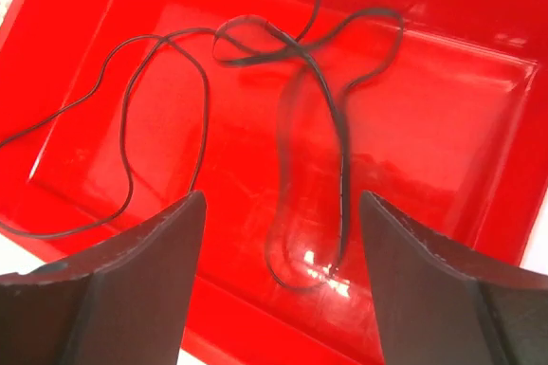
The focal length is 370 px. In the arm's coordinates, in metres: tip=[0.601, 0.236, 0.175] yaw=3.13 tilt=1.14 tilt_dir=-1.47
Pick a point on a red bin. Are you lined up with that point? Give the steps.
Red bin: pixel (471, 56)
Going straight down, the gripper lands at: (327, 231)
Gap right in the image: about 0.118 m
Gap up in the image: about 0.128 m
Image right, in the arm's axes = (cos(yaw), sin(yaw)) = (cos(3.13), sin(3.13)) = (-1.000, 0.012)
Image up, in the arm's axes = (-sin(yaw), cos(yaw)) = (-0.012, -1.000)
Move = gap right * image right + gap up * image up = 0.118 * (-1.000, 0.012) + 0.128 * (-0.012, -1.000) = (-0.120, -0.127) m
Goal = tip + move = (0.601, 0.236) + (-0.120, -0.127) = (0.481, 0.109) m
Distance to move = sqrt((-0.120)^2 + (-0.127)^2) = 0.175 m
Lined up (within 0.02 m)? 0.175 >= 0.02, so no
